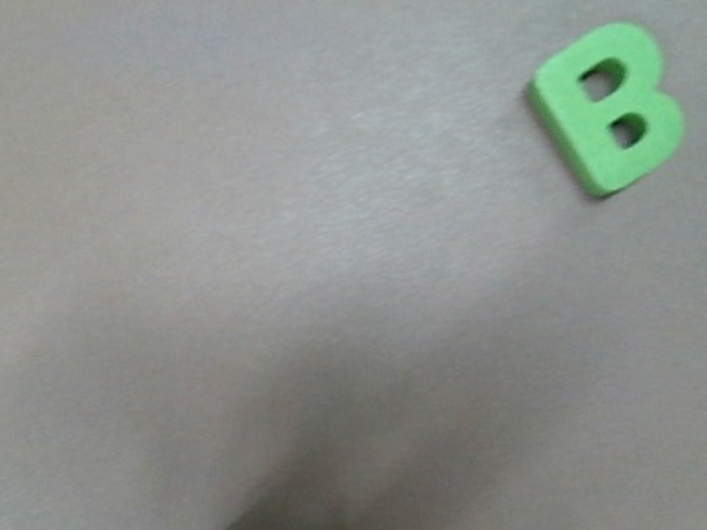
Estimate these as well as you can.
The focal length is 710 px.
Query: Could you tell me the width of the green letter near <620, 51> (millimetres)? A rough figure will do. Tell me briefly.
Result: Close to 24 millimetres.
Query: What is the depth value of the green letter near <620, 51> (millimetres)? A rough figure will do. Tell me briefly.
Result: Roughly 144 millimetres.
